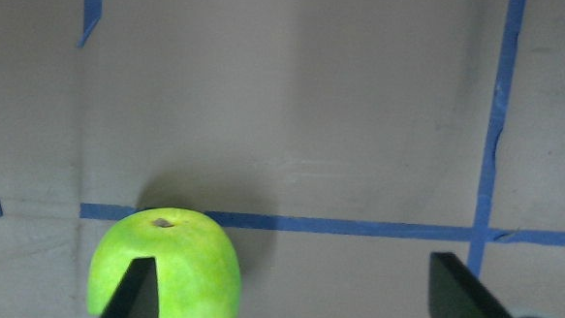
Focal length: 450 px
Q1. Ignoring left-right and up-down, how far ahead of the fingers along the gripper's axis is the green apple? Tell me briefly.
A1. Roughly 6.0 cm.

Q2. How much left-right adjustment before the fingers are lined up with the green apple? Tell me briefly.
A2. Estimate: 4.1 cm to the left.

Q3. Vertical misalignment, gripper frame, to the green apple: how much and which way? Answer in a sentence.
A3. Moving 3.2 cm down aligns it.

